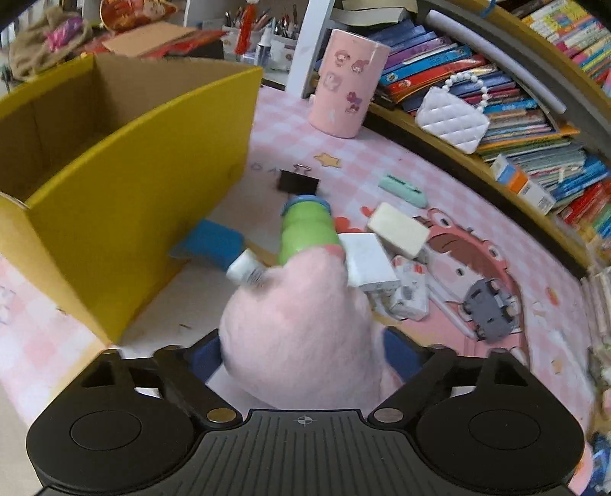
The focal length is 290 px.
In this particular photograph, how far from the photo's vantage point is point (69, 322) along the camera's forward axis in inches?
5.90

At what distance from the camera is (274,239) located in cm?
24.9

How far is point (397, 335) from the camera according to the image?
12.9 cm

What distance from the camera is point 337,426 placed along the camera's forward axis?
57 mm

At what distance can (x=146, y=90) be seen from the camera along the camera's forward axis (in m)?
0.243

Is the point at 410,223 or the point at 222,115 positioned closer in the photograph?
the point at 222,115

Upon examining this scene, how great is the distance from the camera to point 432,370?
0.080m

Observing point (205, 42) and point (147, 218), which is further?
point (205, 42)

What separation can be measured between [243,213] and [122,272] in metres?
0.138

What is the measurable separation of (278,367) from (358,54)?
1.292 ft

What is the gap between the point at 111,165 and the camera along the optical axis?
98mm

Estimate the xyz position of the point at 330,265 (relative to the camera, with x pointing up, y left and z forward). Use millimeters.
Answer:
(-1, -11, 129)

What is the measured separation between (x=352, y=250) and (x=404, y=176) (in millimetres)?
233

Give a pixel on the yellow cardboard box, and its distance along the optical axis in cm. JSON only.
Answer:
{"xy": [126, 183], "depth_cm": 11.4}

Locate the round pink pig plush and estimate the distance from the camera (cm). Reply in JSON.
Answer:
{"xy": [298, 327], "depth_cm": 11.4}

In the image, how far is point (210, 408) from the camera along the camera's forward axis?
0.205 ft

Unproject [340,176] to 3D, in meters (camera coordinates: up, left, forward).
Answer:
(0.109, -0.043, 0.342)

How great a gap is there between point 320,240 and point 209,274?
0.088m

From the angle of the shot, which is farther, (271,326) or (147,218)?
(147,218)
